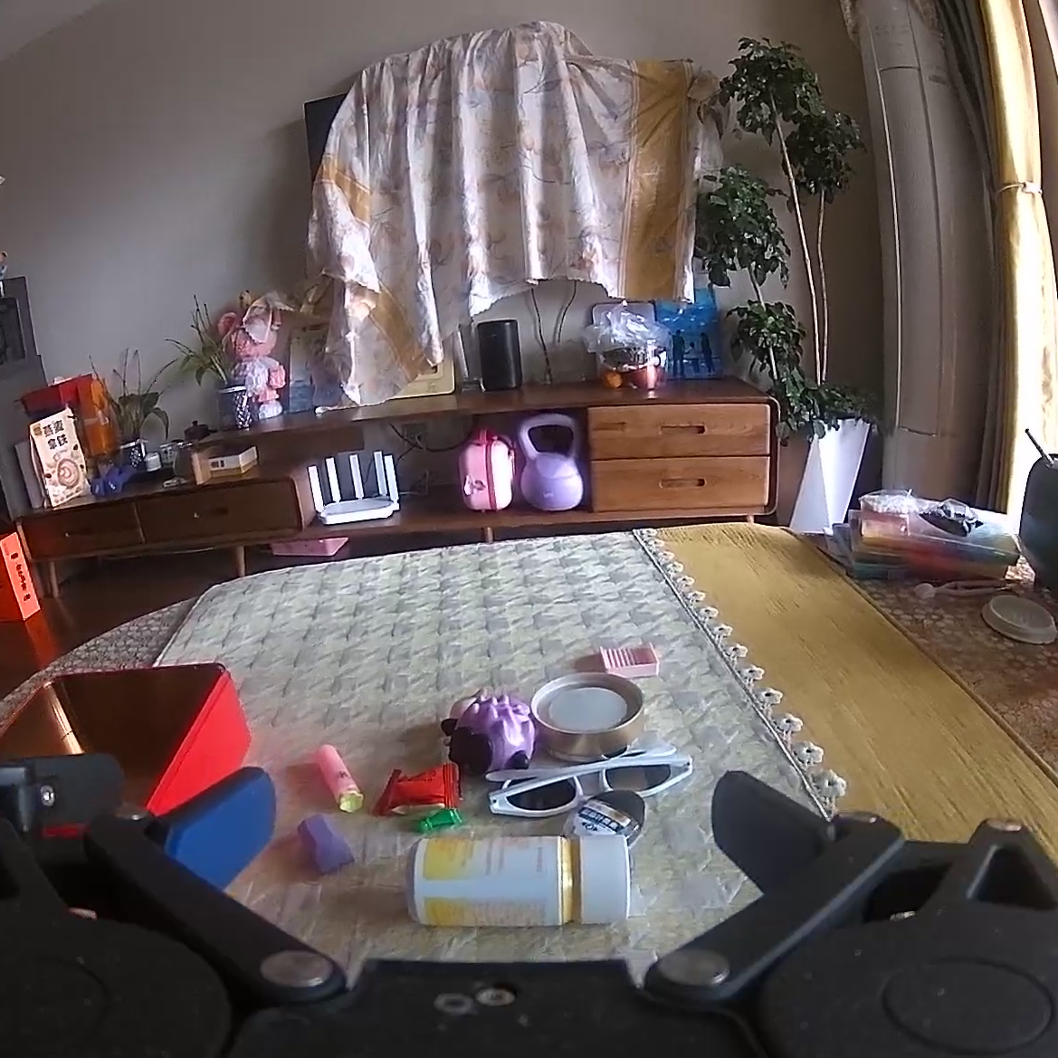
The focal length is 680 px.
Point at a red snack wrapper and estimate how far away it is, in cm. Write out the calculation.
Location: (420, 786)
Endpoints: (381, 793), (460, 783)
Apparent size = √((460 - 381)² + (793 - 783)²) = 80 px
Real size ≈ 4.9 cm
Depth = focal length · real size / apparent size = 680 · 4.9 / 80 = 41.7 cm
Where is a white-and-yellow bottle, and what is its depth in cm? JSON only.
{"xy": [520, 881], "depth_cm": 28.8}
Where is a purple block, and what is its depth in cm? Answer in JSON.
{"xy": [325, 842], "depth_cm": 35.9}
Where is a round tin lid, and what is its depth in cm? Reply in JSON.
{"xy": [589, 714], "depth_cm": 44.2}
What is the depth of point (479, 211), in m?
1.657
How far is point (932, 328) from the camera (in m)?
1.410
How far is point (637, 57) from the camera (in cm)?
145.5
